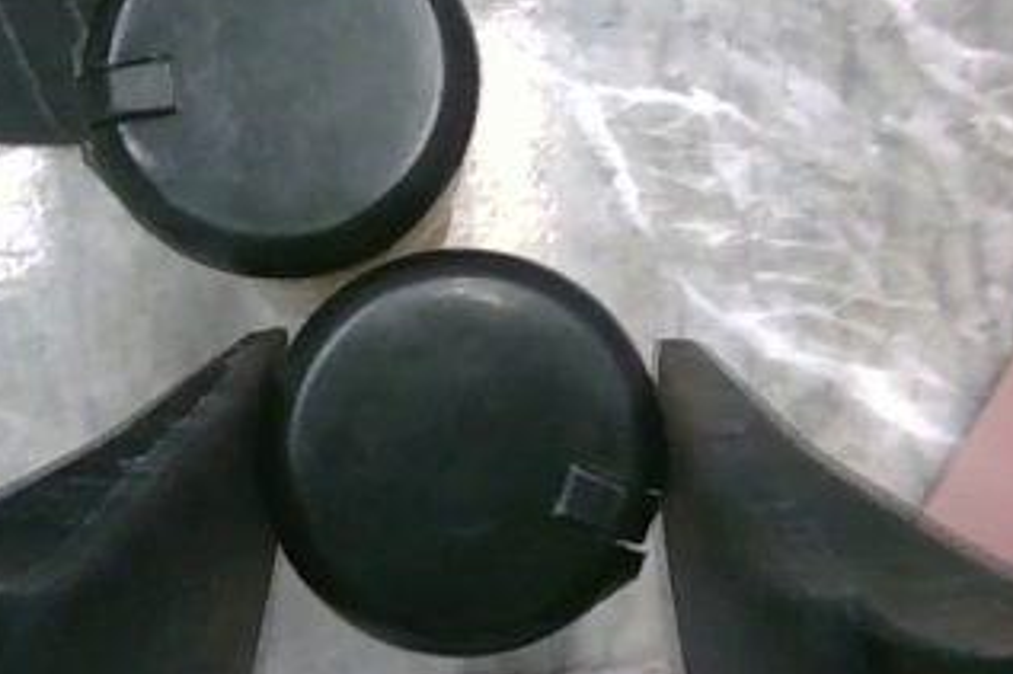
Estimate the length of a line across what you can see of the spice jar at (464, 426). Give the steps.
Real span ≈ 4.0 cm
Edges: (464, 250), (464, 656)
Span in pixels = 656 − 250 = 406 px
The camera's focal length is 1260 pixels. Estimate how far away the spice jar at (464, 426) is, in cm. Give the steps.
Distance = focal length × real span / span in pixels = 1260 × 4.0 / 406 = 12.4 cm
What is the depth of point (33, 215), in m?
0.23
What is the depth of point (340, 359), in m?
0.12
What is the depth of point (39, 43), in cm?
21.9
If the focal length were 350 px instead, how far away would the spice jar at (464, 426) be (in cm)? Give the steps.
Distance = focal length × real span / span in pixels = 350 × 4.0 / 406 = 3.4 cm
